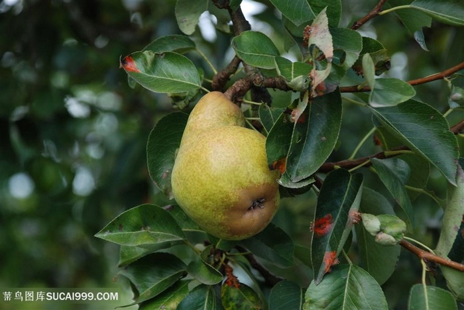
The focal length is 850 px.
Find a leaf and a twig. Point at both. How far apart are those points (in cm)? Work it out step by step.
Leaf: at (333, 218), depth ≈ 50.9 cm
Twig: at (358, 160), depth ≈ 55.3 cm
Gap across the image ≈ 4.1 cm
Depth gap = 55.3 - 50.9 = 4.4 cm
Distance = √(gap across the image² + depth gap²) = √(4.1² + 4.4²) = 6.0 cm
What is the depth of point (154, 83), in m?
0.541
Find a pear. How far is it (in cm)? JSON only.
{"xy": [224, 172], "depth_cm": 48.2}
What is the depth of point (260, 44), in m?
0.527
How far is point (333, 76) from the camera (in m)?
0.481
